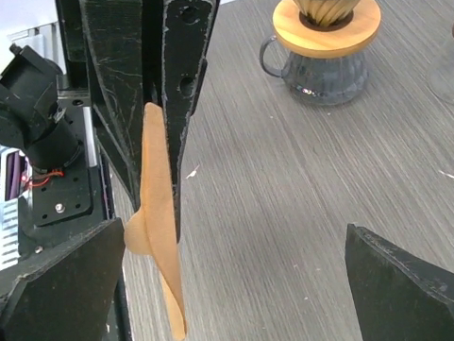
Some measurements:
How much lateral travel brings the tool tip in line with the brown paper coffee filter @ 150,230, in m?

0.037 meters to the left

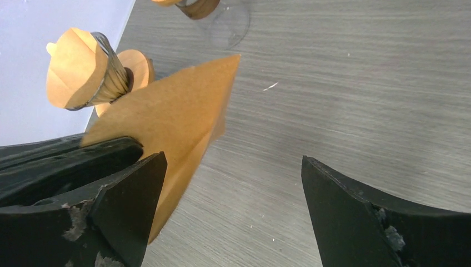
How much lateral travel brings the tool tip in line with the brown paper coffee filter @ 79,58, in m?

0.206 meters to the left

